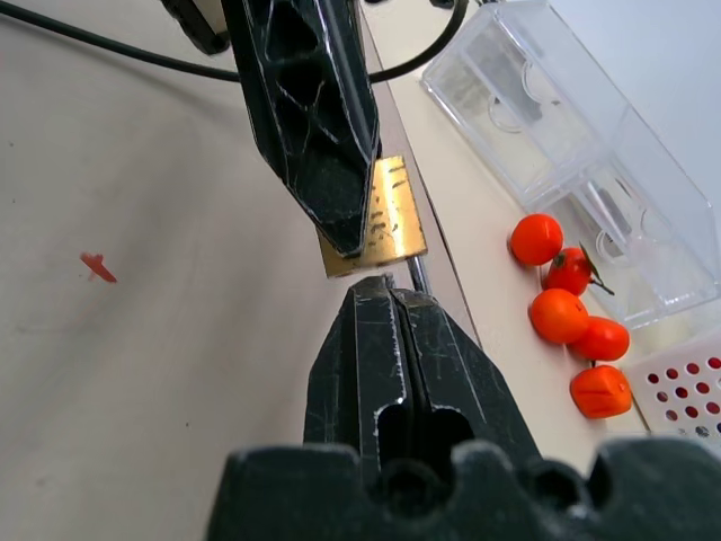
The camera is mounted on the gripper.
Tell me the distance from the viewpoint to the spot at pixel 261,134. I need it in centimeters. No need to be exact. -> 9cm
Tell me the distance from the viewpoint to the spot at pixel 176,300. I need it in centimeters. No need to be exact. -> 18cm
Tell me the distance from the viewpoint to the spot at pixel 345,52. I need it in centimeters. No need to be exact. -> 8cm
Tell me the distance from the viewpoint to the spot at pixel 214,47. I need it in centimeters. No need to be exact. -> 12cm
